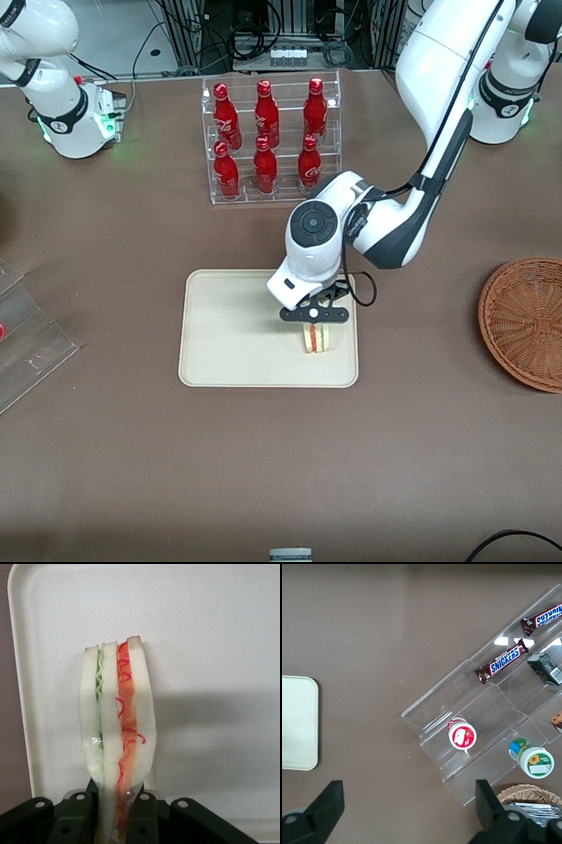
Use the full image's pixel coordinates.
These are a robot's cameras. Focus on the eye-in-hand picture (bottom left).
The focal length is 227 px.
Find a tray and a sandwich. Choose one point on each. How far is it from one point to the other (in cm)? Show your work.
Tray: at (228, 651), depth ≈ 19.8 cm
Sandwich: at (117, 721), depth ≈ 12.7 cm
Gap across the image ≈ 10.8 cm
Depth gap = 19.8 − 12.7 = 7.1 cm
Straight-line distance = √(gap across the image² + depth gap²) = √(10.8² + 7.1²) = 12.9 cm
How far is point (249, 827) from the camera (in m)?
0.228
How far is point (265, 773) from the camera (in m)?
0.218
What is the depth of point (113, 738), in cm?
12.5
